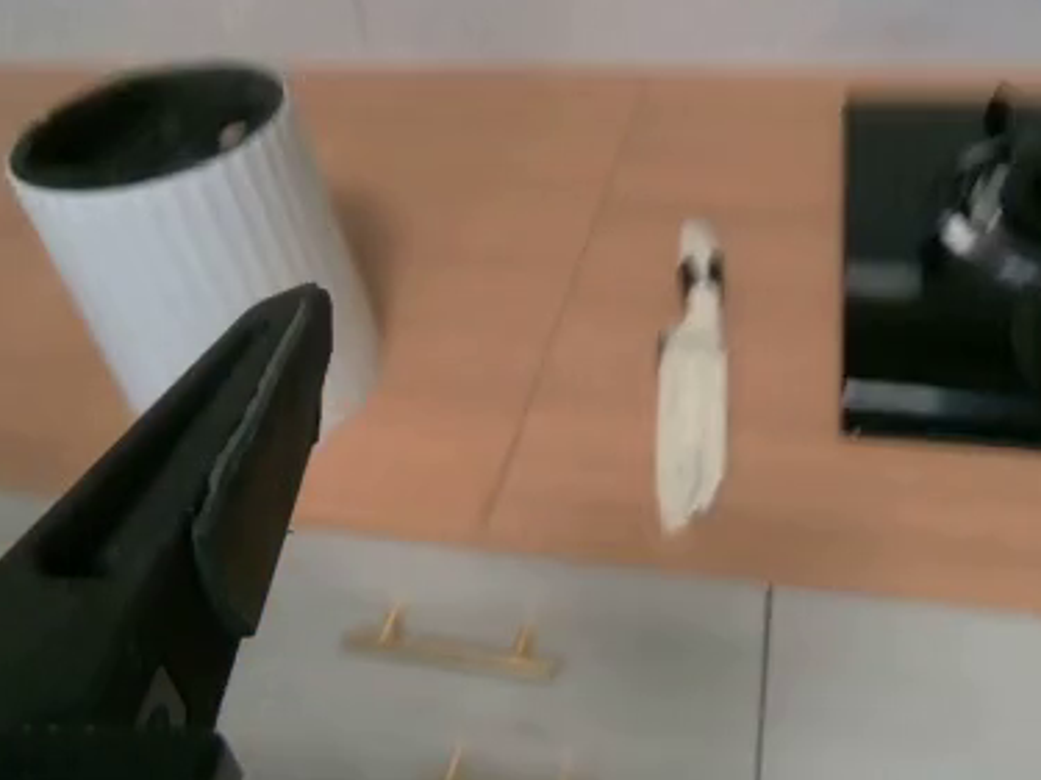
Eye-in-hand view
If you measured from the camera, would the holder or the knife be closer? Answer in JSON.

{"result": "holder"}

Would a 3 inches slot accommodate the knife widthwise? Answer in JSON.

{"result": true}

